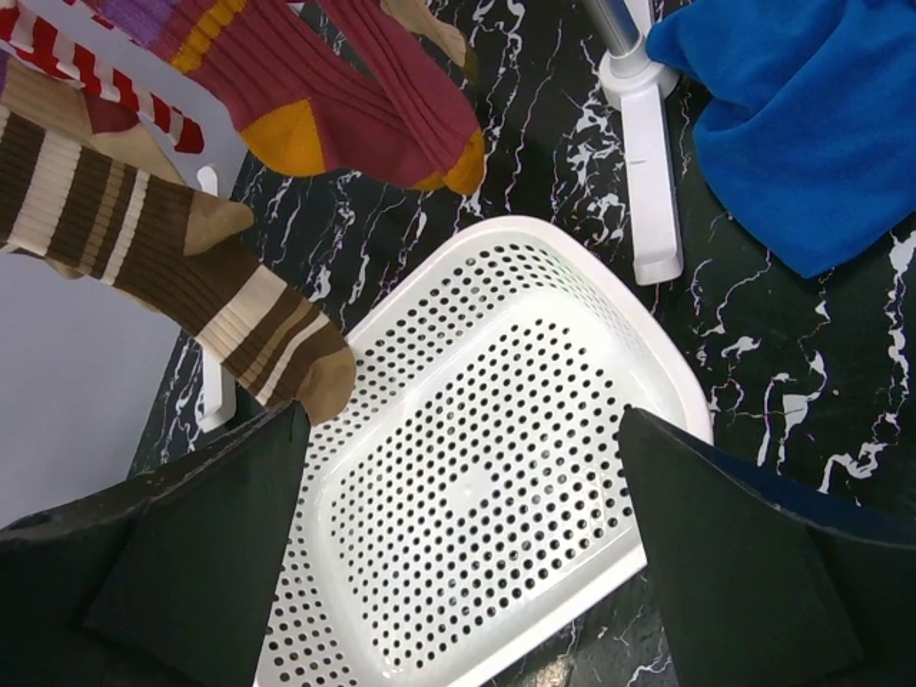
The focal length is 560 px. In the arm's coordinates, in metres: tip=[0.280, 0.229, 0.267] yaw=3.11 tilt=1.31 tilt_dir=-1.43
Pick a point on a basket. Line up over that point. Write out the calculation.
Basket: at (463, 523)
Where the gripper would land: (680, 509)
Offset right in the picture: about -0.160 m
Offset up in the picture: about 0.001 m
Picture right, in the arm's axes = (cos(yaw), sin(yaw)) = (cos(3.11), sin(3.11)) = (-1.000, 0.032)
Picture up, in the arm's axes = (-sin(yaw), cos(yaw)) = (-0.032, -1.000)
Move = offset right * picture right + offset up * picture up = -0.160 * (-1.000, 0.032) + 0.001 * (-0.032, -1.000) = (0.160, -0.006) m
New position = tip + move = (0.280, 0.229) + (0.160, -0.006) = (0.440, 0.223) m
Distance to move = sqrt(0.160^2 + (-0.006)^2) = 0.160 m
Lined up before moving (within 0.02 m)? 0.160 >= 0.02, so no
